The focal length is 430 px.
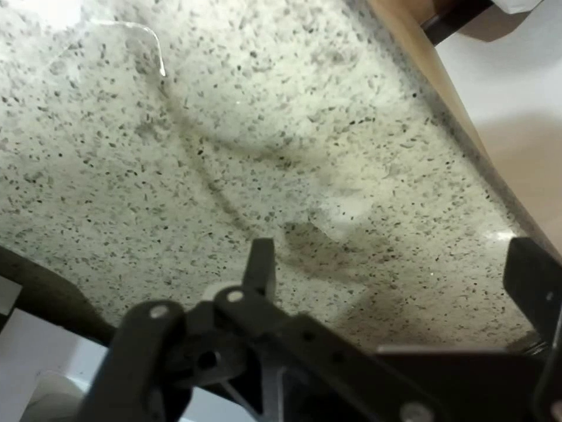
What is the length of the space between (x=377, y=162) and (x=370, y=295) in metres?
0.123

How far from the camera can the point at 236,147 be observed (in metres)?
0.233

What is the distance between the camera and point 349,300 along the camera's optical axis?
32.0 cm

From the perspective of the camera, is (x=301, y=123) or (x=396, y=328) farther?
(x=396, y=328)

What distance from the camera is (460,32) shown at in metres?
0.913

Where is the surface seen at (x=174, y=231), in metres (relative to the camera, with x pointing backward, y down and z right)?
(-0.280, 0.013, -0.067)

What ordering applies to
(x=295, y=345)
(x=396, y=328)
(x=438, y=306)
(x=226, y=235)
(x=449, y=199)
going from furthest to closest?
(x=396, y=328) > (x=438, y=306) > (x=226, y=235) > (x=449, y=199) > (x=295, y=345)

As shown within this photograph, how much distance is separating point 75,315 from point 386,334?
0.818 ft

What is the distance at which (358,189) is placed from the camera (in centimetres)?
24.7

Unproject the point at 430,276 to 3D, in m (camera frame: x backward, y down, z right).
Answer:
(-0.298, 0.047, 0.106)

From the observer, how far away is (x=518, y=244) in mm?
147

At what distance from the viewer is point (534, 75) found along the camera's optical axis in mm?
683

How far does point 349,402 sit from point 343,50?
0.530 ft

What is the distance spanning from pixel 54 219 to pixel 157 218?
6.5cm

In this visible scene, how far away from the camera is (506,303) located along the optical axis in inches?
12.40

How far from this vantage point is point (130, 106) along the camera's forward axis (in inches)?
8.70

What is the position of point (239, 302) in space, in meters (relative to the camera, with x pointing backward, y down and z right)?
(-0.113, 0.024, -0.011)

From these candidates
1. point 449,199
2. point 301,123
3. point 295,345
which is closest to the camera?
point 295,345

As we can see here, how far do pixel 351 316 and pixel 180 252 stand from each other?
5.53 inches

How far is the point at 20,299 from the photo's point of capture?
34.2cm

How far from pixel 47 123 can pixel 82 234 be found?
0.083 meters

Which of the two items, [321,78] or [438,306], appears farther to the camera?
[438,306]

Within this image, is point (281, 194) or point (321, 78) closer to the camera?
point (321, 78)
